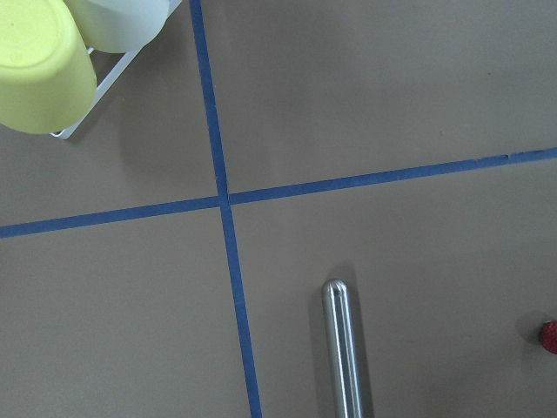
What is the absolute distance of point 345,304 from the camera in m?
0.355

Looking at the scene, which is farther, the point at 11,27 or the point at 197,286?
the point at 197,286

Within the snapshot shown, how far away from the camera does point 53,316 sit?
0.352 m

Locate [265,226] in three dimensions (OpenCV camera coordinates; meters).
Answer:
(-0.013, 0.014, 0.363)

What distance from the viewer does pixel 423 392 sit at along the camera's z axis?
37.5 cm

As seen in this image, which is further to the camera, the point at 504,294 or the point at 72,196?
the point at 504,294

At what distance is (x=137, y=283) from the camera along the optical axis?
35.6 cm

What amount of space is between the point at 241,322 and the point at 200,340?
1.54 inches

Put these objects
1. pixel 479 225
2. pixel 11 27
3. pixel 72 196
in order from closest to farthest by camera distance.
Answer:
pixel 11 27
pixel 72 196
pixel 479 225

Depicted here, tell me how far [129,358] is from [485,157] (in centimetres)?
37.0

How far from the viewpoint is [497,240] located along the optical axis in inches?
14.83

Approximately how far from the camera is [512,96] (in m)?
0.376

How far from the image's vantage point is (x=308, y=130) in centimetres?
36.4

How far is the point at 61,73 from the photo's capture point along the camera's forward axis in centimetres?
22.0

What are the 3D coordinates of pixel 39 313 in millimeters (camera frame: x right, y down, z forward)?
(-208, 89, 351)

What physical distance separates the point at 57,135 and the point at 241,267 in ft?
0.637

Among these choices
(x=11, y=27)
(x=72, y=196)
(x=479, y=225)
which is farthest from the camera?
(x=479, y=225)

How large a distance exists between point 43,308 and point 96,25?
0.795ft

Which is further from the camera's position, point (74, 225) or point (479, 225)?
point (479, 225)

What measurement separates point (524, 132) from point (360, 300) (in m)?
0.218

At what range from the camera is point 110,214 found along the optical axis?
35.3 cm

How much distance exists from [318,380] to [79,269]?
0.234 m

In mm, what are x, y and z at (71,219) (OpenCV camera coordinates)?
(-180, 7, 351)
